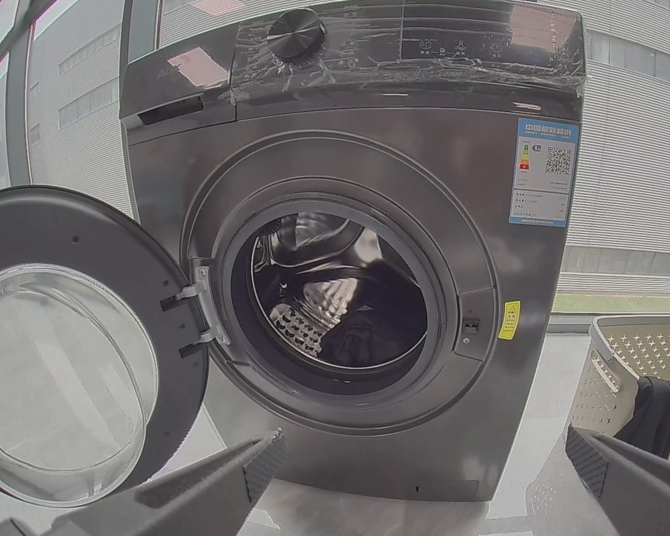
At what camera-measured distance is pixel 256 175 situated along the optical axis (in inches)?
14.22

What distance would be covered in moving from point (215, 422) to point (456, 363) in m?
0.52

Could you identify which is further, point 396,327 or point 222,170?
point 396,327

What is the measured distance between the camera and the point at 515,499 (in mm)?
460

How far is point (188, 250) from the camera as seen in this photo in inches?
17.37

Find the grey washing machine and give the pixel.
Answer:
(375, 141)

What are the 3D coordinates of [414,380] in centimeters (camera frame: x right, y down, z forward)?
(10.7, 16.0, 39.7)

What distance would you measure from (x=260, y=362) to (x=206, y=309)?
0.12 metres

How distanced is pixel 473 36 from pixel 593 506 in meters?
0.87

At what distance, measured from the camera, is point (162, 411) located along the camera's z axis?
41.8 centimetres

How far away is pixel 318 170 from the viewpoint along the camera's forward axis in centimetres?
33.5

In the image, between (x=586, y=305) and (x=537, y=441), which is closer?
(x=537, y=441)

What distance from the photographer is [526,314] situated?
305 mm

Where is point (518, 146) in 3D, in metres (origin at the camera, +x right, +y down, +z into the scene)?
(0.175, -0.125, 0.248)

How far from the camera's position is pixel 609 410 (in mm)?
370

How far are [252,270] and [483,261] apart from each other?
14.26 inches

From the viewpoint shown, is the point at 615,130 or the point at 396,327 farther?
the point at 615,130

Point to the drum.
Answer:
[339,303]

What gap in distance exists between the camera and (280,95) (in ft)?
1.00

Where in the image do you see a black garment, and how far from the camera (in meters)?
(659, 416), 0.248 meters
